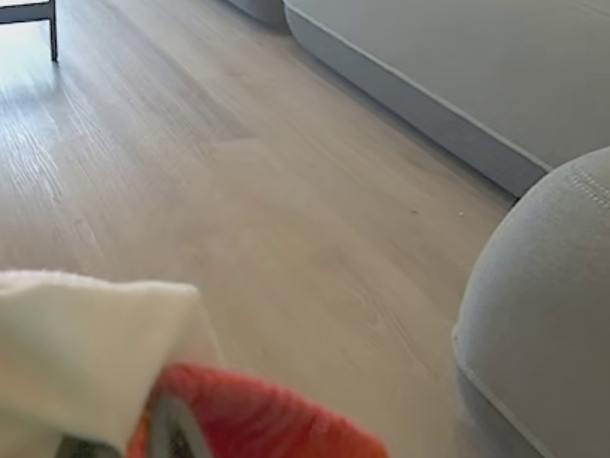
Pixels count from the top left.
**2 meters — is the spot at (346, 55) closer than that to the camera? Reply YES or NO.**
YES

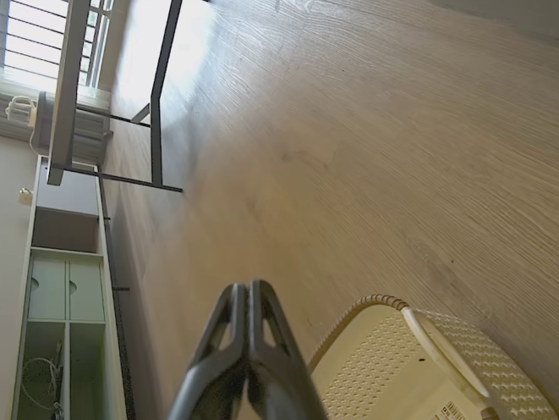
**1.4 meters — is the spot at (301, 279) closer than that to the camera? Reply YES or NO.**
YES

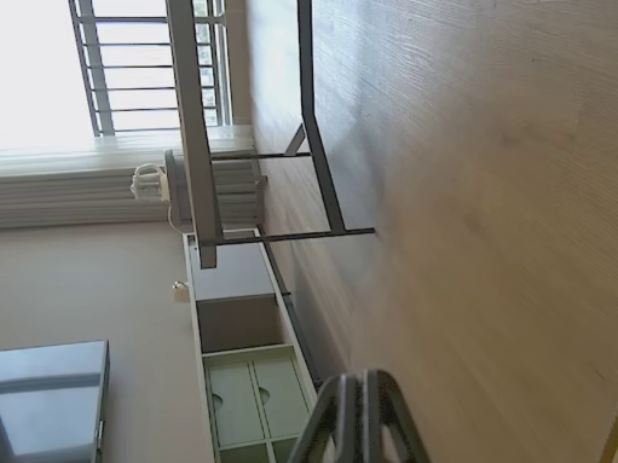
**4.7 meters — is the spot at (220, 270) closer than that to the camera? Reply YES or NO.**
YES

